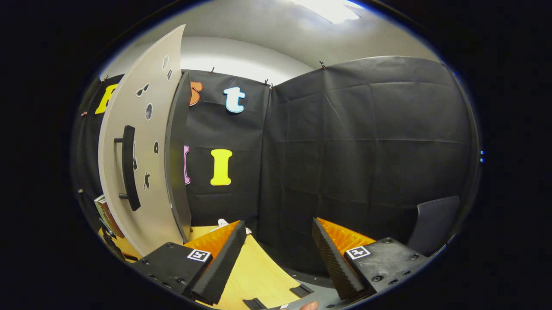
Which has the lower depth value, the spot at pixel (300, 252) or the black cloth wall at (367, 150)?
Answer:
The black cloth wall at (367, 150).
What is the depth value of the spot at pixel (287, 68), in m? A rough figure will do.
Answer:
The camera is 1.41 m from the spot at pixel (287, 68).
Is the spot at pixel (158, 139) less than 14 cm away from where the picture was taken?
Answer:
no
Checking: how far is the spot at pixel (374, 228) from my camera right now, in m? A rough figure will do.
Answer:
Close to 0.50 m.
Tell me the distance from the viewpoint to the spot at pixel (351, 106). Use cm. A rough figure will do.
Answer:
Depth: 64 cm.
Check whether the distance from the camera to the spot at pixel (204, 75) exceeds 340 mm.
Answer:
yes
